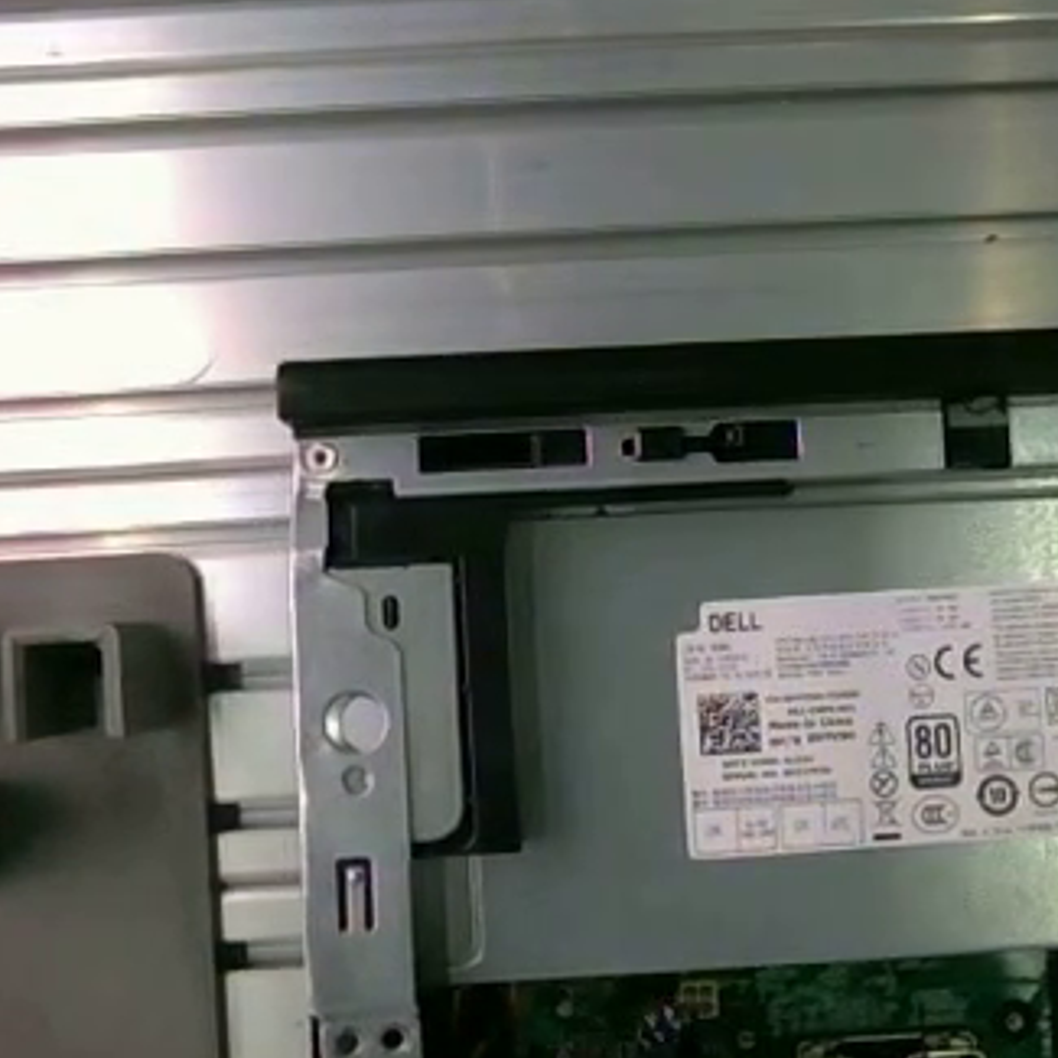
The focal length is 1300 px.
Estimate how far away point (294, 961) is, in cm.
36.9
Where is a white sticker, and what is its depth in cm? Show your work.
Location: (896, 717)
Edges: (901, 593), (918, 843)
Size in the image = √((918 − 901)² + (843 − 593)²) = 251 px
True size ≈ 4.2 cm
Distance = focal length × true size / size in the image = 1300 × 4.2 / 251 = 21.8 cm
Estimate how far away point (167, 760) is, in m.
0.364
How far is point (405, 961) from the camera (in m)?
0.199
